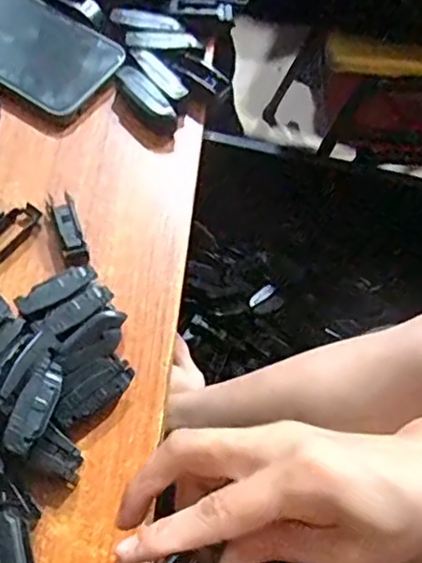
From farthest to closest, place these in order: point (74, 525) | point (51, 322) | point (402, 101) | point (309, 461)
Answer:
point (402, 101), point (51, 322), point (74, 525), point (309, 461)

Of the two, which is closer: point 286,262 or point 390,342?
point 390,342

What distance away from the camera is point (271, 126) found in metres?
1.235

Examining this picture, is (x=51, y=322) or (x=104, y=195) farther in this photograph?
(x=104, y=195)

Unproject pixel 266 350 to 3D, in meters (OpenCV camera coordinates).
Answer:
(0.074, 0.094, 0.782)

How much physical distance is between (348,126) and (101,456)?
65.4cm

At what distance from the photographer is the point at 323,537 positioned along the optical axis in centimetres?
21.5

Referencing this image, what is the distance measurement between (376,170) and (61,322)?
612 millimetres

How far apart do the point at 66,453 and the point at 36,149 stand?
0.210 metres

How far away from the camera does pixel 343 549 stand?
0.708ft

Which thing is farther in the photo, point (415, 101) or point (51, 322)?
point (415, 101)

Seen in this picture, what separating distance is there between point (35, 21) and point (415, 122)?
0.576 meters

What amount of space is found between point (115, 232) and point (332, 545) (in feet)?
0.741

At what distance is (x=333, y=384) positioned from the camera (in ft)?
1.373

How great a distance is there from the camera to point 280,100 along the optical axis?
3.956 ft

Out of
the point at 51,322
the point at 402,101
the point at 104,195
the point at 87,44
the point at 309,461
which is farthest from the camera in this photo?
the point at 402,101

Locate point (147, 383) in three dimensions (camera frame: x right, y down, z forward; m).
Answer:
(-0.035, 0.057, 0.320)

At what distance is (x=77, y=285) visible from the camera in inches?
12.81

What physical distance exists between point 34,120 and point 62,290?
5.63 inches

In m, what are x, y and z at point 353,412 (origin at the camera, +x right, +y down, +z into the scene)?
(0.099, 0.092, 0.410)

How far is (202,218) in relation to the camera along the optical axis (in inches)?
32.09

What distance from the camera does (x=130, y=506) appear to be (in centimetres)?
23.1

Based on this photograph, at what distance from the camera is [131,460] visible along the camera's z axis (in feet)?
0.969
